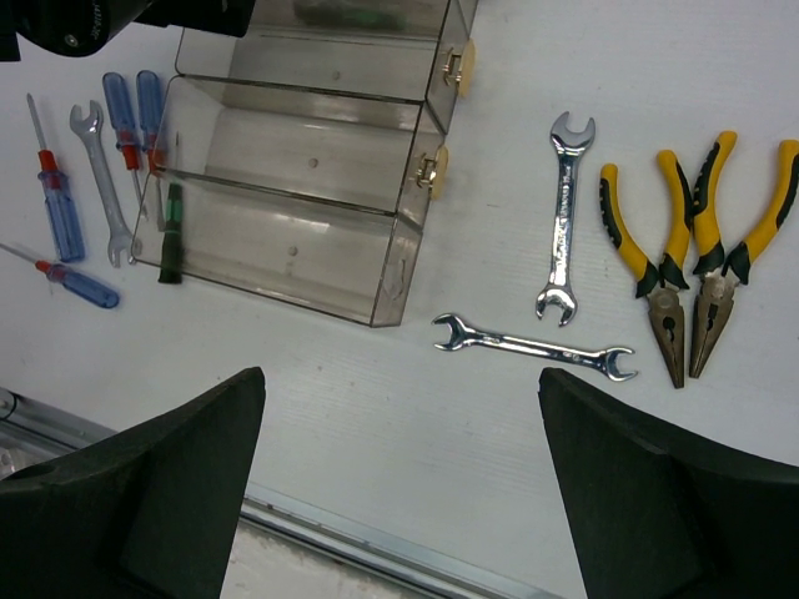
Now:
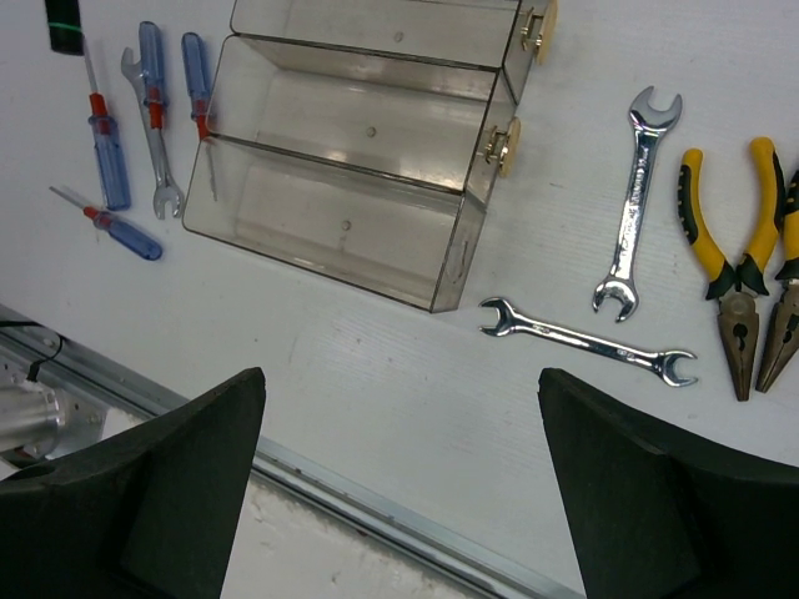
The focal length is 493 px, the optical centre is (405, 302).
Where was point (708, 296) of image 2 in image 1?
[637, 294]
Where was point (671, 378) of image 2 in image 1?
[614, 374]
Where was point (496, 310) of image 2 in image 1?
[448, 325]
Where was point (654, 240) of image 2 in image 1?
[585, 248]
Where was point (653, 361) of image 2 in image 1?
[596, 359]
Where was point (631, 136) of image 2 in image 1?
[554, 157]
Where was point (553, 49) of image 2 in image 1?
[475, 84]
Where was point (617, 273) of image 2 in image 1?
[555, 282]
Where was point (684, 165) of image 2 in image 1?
[603, 179]
